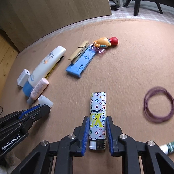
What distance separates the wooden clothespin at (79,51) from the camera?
~17.4 centimeters
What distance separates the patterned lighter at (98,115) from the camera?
~11.6 centimeters
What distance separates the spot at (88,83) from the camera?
~15.8 centimeters
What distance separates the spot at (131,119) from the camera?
~11.0 centimeters
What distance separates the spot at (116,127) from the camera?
~9.0 centimeters
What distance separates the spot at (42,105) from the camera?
~15.0 centimeters
